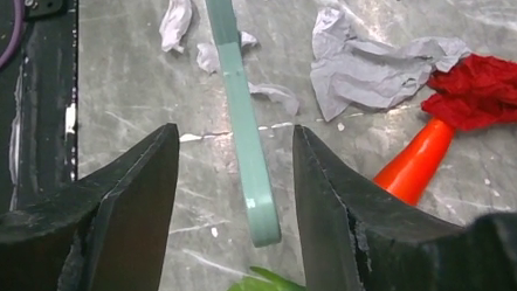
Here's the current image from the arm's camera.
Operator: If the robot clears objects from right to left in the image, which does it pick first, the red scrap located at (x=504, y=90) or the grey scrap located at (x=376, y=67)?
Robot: The red scrap.
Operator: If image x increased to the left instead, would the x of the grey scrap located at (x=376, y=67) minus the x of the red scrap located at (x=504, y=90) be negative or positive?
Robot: Positive.
